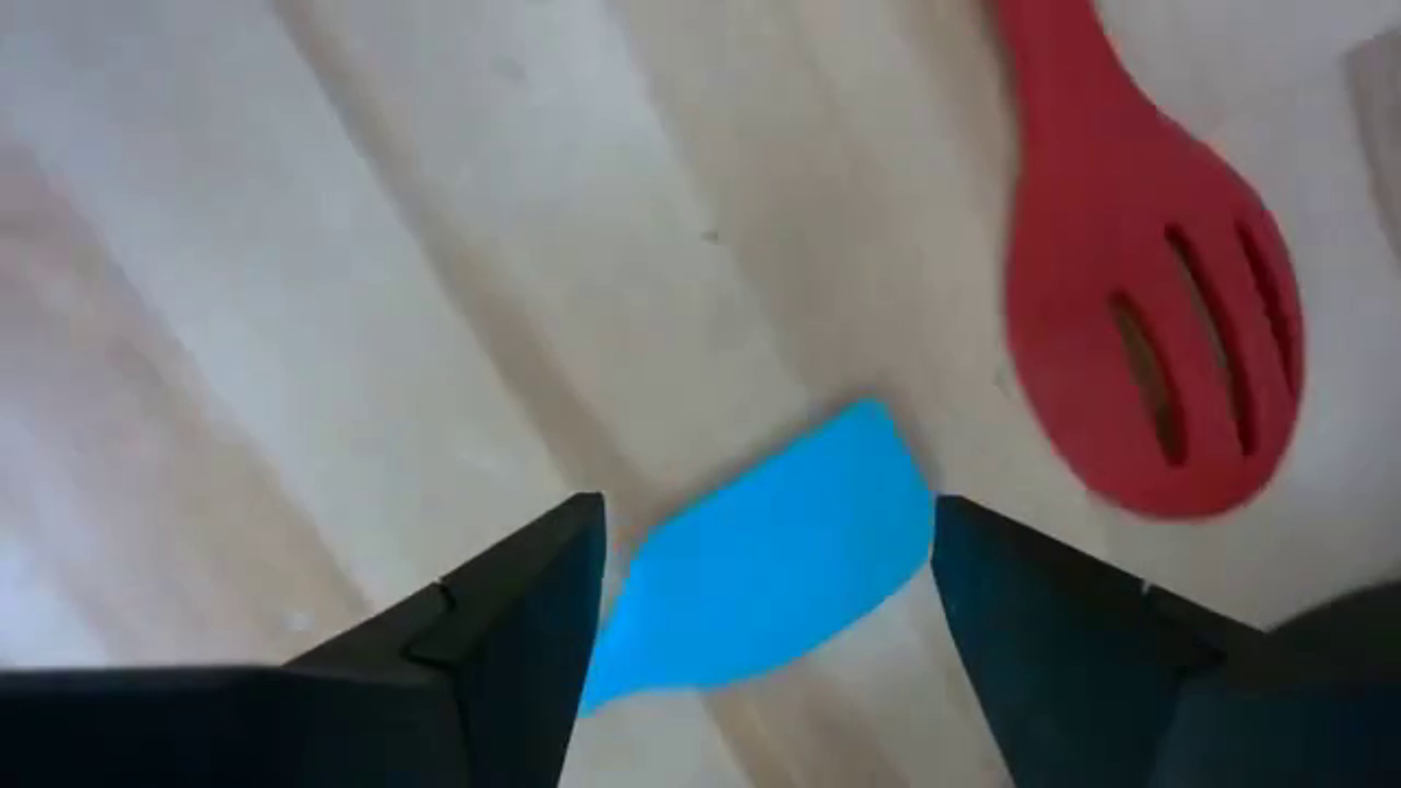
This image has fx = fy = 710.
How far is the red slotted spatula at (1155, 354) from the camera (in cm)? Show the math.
Real size ≈ 7.8 cm
Endpoints: (1144, 94), (1163, 514)
Size in the image = sqrt((1163 - 1144)^2 + (514 - 94)^2) = 420 px
Distance = focal length * real size / size in the image = 710 * 7.8 / 420 = 13.2 cm
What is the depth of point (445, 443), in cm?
12.2
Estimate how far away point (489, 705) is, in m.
0.064
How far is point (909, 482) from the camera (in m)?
0.134
